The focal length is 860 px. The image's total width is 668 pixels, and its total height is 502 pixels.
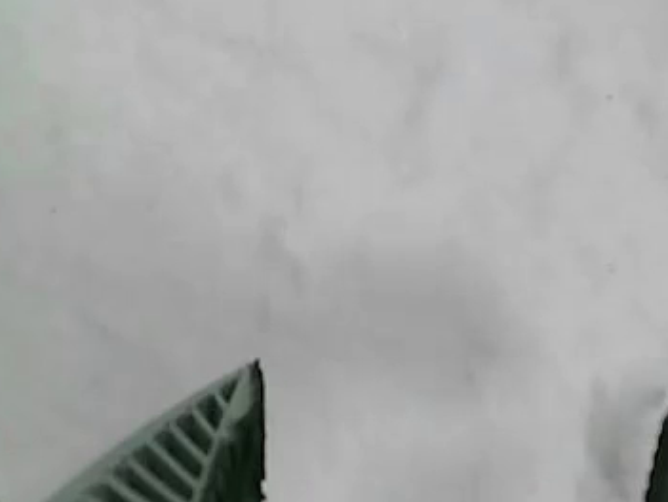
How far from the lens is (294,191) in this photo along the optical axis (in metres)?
0.16

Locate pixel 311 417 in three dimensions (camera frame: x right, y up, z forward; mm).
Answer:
(-4, -31, 159)

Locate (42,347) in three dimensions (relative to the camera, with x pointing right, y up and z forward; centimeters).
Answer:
(-5.5, -1.8, 16.2)

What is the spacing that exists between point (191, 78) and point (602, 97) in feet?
0.25

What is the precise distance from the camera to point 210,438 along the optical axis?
0.355 feet

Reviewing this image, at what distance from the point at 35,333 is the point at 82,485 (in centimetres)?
7.1

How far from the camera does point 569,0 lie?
155 millimetres

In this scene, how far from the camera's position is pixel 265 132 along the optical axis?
15.9cm

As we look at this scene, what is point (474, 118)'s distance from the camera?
0.513ft

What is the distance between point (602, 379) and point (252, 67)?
3.36 inches

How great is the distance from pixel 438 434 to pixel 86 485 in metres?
0.08

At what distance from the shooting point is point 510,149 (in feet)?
0.51

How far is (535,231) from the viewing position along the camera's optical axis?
0.16 meters

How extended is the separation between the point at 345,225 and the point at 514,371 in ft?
0.13

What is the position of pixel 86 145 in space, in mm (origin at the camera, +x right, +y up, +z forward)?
(-47, 20, 161)

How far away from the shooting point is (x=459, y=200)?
157 mm

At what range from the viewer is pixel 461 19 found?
15.6cm
